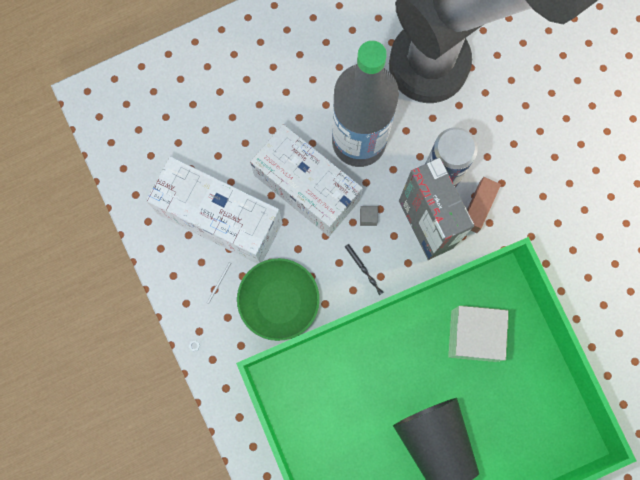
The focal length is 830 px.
Input: Roughly how long would you say the box at (306, 180) is?
[A] 0.139 metres
[B] 0.234 metres
Output: A
Input: Where along the depth axis is the box at (306, 180), counting from the camera?
[A] 1.503 metres
[B] 1.069 metres
Output: B
